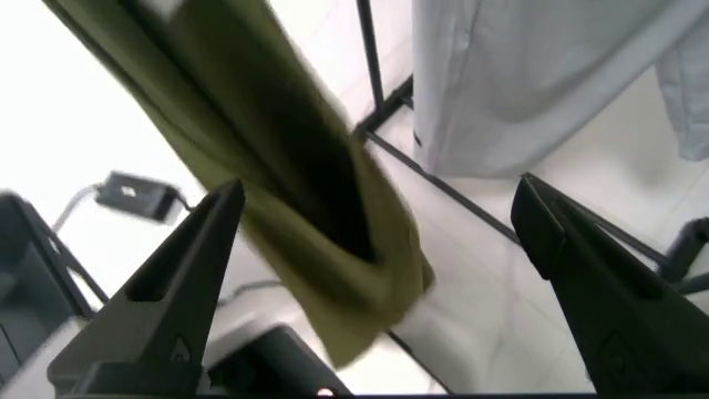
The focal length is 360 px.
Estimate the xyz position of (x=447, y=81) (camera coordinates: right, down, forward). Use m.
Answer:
(0.110, -0.135, 0.413)

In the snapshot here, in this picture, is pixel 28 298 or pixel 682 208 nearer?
pixel 28 298

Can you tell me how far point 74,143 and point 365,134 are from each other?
35.64 inches

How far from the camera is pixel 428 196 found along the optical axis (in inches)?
33.24

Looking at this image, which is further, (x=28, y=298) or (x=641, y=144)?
(x=641, y=144)

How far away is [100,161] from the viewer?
1.049m

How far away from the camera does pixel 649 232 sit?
2.383ft

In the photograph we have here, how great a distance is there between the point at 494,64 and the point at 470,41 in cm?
4.8

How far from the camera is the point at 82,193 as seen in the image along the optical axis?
1002mm

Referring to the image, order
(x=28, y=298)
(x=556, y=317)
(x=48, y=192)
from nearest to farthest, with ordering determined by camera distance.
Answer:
(x=28, y=298) → (x=556, y=317) → (x=48, y=192)

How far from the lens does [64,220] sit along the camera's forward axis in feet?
3.184

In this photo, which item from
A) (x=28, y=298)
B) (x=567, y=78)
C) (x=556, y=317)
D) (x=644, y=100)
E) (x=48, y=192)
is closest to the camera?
(x=28, y=298)

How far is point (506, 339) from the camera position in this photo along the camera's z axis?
2.262 feet

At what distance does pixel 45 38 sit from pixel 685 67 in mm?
1869

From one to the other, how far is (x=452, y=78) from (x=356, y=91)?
2.094ft

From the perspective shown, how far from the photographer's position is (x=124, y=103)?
3.727 ft

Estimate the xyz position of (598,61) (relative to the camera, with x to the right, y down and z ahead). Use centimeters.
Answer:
(27.7, -15.3, 39.7)

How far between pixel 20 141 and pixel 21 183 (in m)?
0.174

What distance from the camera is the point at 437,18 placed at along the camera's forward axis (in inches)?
13.43

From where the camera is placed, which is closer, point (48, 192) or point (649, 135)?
point (649, 135)

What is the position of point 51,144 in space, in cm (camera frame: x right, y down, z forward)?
(-93.6, -16.6, 109.8)

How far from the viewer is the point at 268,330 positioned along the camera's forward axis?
523mm

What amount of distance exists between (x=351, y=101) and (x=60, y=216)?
2.853ft
